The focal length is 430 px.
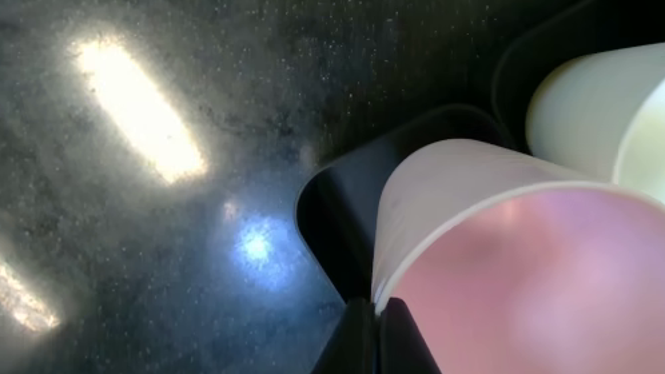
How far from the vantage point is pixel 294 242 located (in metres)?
0.219

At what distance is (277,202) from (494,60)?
4.86 inches

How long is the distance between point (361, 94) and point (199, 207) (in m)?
0.094

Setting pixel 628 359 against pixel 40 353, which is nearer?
pixel 628 359

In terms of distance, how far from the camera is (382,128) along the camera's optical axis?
0.676 ft

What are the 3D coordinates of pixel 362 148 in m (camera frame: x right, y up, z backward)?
(0.015, 0.018, -0.204)

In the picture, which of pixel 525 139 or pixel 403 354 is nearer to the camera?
pixel 403 354

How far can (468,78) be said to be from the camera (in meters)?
0.202

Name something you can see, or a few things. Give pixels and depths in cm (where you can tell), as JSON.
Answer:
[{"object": "white cup", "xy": [662, 126]}, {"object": "pink cup", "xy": [549, 306], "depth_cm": 13.2}]

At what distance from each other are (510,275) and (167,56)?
0.540ft

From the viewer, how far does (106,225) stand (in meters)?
0.209

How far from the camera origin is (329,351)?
0.076 m

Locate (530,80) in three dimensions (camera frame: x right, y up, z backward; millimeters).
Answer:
(92, 49, -195)

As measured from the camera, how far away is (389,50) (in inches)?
7.74

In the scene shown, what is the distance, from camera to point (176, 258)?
8.52 inches

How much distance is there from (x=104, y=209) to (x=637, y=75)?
0.220 meters

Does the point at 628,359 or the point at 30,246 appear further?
the point at 30,246

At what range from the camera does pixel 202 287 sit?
222mm
